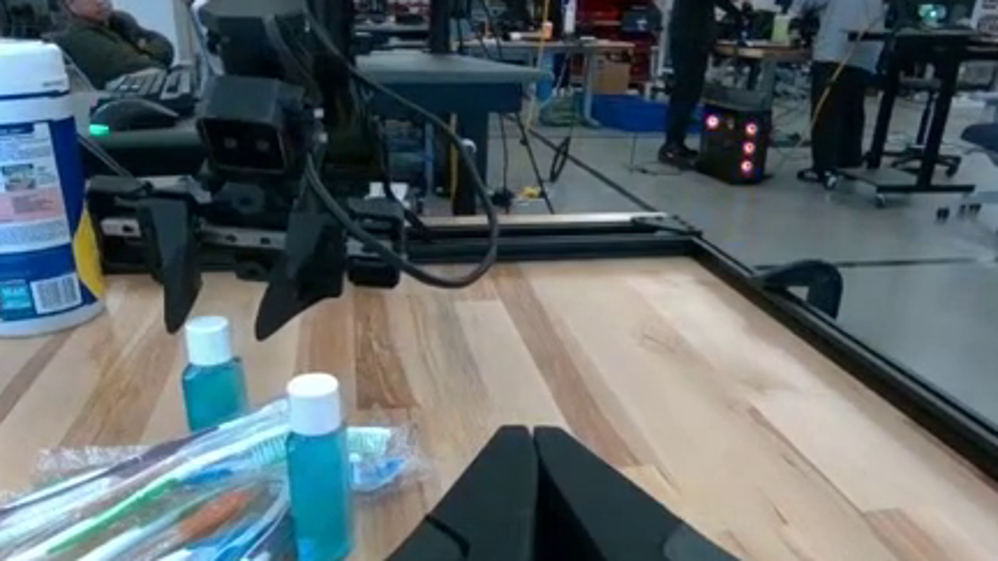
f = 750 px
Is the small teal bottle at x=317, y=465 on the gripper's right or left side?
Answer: left
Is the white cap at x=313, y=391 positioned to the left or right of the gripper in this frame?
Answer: left
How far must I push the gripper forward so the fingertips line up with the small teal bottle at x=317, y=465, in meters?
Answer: 0.196 m
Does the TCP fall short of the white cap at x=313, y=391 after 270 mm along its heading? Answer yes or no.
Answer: no
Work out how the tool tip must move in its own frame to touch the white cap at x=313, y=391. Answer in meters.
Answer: 0.075 m to the left, 0.084 m down and 0.200 m forward
